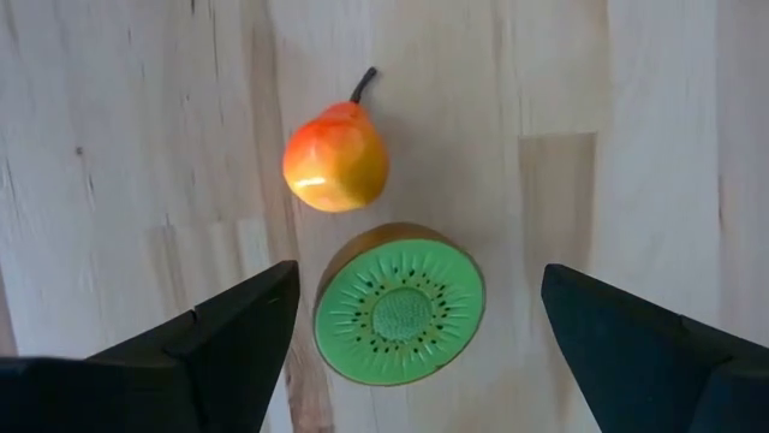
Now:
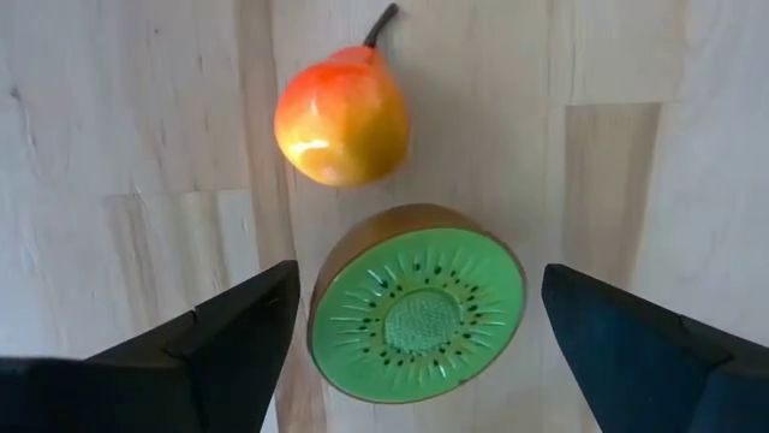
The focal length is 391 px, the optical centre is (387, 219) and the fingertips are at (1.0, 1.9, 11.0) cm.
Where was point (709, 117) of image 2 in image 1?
[638, 142]
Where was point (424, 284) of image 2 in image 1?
[401, 284]
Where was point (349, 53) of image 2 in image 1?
[338, 108]
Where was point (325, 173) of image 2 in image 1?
[323, 203]
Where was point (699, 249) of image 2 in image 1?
[644, 248]
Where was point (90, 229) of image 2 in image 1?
[134, 255]
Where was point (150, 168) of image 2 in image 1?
[183, 205]
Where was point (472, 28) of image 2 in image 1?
[437, 82]
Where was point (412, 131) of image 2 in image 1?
[392, 166]
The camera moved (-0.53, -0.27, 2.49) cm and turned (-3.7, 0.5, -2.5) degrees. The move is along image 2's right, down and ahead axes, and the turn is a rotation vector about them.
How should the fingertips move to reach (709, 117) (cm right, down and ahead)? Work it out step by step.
Same point in image 1: (638, 142)
Lens distortion: small
Corrected for the turn = (638, 142) rotated by (3.7, -0.5, 2.5) degrees = (640, 127)
Shift in x = 640 - 709 = -69 px
Pixels from centre = 640 - 387 = 253 px
Depth = (focal length * move right - pixels from centre * move ahead) / shift = (391 * (-0.53) - 253 * 2.49) / (-69) = (-207.23 - 629.97) / (-69) = -837.2 / (-69) = 12.1 cm
Right of the camera = (x - centre x) * depth / focal length = (709 - 387) * 12.1 / 391 = 10.0 cm
Down from the camera = (y - centre y) * depth / focal length = (117 - 219) * 12.1 / 391 = -3.2 cm
Offset = (right, down, depth) - fingertips = (10.0, -3.2, 12.1) - (1.0, 1.9, 11.0) = (9.0, -5.1, 1.1) cm
Between the fingers? no
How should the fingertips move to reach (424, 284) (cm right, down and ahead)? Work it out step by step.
Same point in image 1: (401, 284)
Lens distortion: small
Corrected for the turn = (401, 284) rotated by (3.7, -0.5, 2.5) degrees = (395, 259)
Shift in x = 395 - 424 = -29 px
Pixels from centre = 395 - 387 = 8 px
Depth = (focal length * move right - pixels from centre * move ahead) / shift = (391 * (-0.53) - 8 * 2.49) / (-29) = (-207.23 - 19.92) / (-29) = -227.15 / (-29) = 7.8 cm
Right of the camera = (x - centre x) * depth / focal length = (424 - 387) * 7.8 / 391 = 0.7 cm
Down from the camera = (y - centre y) * depth / focal length = (284 - 219) * 7.8 / 391 = 1.3 cm
Offset = (right, down, depth) - fingertips = (0.7, 1.3, 7.8) - (1.0, 1.9, 11.0) = (-0.3, -0.6, -3.2) cm
Between the fingers? maybe
